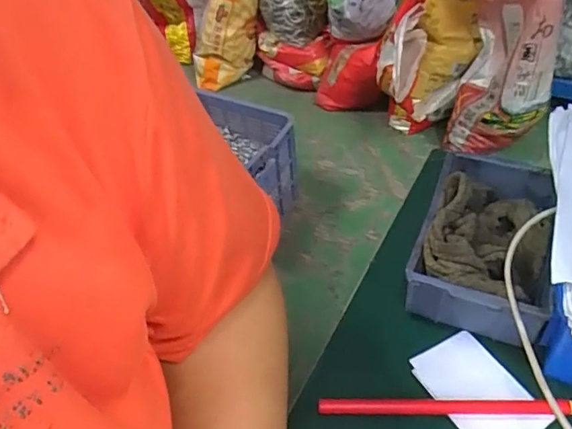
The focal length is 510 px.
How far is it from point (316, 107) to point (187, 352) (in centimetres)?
210.9

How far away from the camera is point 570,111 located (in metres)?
0.383

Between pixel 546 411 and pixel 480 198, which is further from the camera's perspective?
pixel 480 198

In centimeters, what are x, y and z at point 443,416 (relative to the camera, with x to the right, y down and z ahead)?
(10.3, 13.2, 33.0)

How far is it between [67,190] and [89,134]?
0.018 m

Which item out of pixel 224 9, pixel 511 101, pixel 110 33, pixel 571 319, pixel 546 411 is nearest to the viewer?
pixel 110 33

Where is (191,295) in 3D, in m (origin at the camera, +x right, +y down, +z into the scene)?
(-0.042, 0.037, 0.230)

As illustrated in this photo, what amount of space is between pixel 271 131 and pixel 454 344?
1244 millimetres

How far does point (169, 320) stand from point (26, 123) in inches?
4.75

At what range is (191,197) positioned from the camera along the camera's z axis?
206 millimetres

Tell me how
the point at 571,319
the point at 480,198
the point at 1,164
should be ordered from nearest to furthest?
the point at 1,164 < the point at 571,319 < the point at 480,198

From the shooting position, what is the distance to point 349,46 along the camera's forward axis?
7.114ft

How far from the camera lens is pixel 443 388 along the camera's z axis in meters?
0.348

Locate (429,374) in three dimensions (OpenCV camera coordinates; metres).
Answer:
(0.100, 0.111, 0.353)

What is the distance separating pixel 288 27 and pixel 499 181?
2.502 metres

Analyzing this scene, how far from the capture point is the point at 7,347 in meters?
0.137

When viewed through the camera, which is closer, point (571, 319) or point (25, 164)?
point (25, 164)

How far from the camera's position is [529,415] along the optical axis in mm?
323

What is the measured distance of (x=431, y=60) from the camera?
5.631 ft

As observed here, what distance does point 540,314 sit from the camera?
1.049 ft

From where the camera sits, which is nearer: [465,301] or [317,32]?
[465,301]

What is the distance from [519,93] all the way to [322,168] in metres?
0.699

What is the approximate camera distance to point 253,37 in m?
2.807
